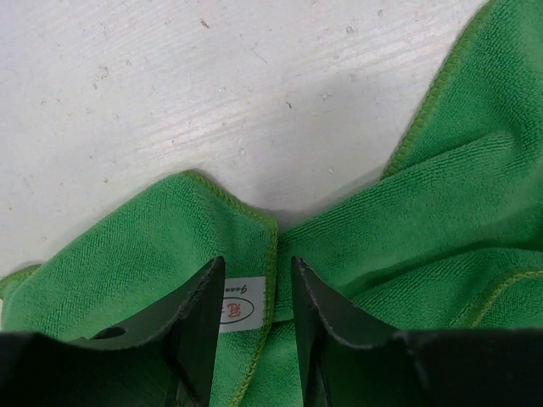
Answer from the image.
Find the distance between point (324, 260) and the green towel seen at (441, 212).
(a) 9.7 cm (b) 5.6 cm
b
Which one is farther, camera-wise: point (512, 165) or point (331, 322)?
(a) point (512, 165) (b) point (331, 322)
a
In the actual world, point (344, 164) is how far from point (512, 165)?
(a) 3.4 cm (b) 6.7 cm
b
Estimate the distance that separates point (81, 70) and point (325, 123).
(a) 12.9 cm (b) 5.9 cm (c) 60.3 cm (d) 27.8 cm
a
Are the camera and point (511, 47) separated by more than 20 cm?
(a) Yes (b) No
b
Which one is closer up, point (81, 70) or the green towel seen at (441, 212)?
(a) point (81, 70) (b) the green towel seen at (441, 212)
b
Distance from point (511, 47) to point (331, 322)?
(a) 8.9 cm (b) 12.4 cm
b
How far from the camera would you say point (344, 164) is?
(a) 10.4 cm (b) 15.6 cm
b
